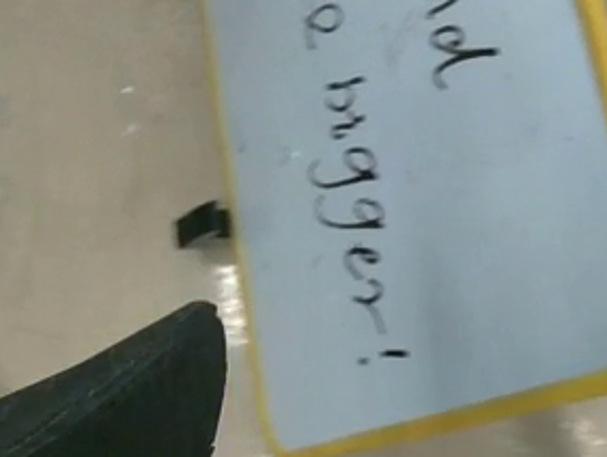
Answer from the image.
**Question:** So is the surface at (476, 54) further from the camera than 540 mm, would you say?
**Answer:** No

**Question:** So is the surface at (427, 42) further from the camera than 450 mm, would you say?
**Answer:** No

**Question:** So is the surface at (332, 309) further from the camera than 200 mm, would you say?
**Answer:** Yes

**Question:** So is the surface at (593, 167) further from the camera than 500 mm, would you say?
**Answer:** No

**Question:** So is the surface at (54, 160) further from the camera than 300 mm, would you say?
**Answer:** Yes

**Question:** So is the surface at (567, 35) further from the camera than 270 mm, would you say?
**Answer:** No

